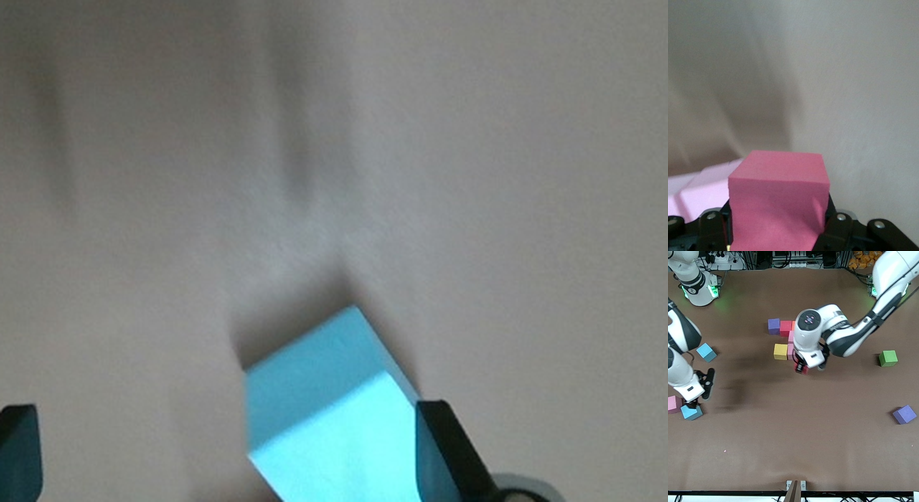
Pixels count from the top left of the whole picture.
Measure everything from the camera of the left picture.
planar end effector move to the tilted blue block located at (342, 431): 37 millimetres right; 39 millimetres down
